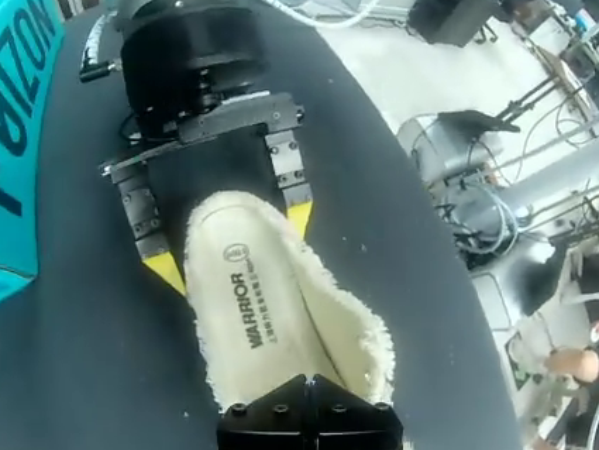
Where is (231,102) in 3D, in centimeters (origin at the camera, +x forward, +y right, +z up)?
(16.7, -4.0, 7.5)

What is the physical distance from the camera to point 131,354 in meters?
0.181

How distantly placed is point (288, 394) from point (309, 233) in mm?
164

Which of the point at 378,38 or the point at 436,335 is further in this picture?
the point at 378,38

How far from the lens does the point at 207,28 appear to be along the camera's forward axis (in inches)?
3.80

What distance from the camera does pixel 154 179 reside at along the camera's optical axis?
22.8cm

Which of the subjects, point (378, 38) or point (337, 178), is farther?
point (378, 38)

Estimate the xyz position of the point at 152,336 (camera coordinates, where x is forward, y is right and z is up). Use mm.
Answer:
(190, -109, -78)

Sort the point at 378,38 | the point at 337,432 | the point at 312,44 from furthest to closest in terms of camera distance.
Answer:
the point at 378,38
the point at 312,44
the point at 337,432

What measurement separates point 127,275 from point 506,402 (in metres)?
0.412

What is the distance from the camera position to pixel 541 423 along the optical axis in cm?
100.3

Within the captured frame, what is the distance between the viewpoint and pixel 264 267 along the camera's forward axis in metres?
0.194

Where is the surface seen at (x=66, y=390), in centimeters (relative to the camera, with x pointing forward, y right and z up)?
(15.5, -18.9, -12.1)

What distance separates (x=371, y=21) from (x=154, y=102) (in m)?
1.945

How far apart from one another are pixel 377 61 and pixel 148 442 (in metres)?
1.753

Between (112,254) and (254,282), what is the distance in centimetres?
12.0

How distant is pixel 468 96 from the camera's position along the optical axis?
159.1 cm

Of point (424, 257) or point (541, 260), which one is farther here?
point (541, 260)

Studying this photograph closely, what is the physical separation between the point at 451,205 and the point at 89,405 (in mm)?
1084

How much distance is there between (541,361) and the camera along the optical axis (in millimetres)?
1127

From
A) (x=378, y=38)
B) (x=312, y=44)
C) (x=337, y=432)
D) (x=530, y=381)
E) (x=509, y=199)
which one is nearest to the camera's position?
(x=337, y=432)

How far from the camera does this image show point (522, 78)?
2.014 meters

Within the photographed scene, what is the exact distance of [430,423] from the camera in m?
0.213
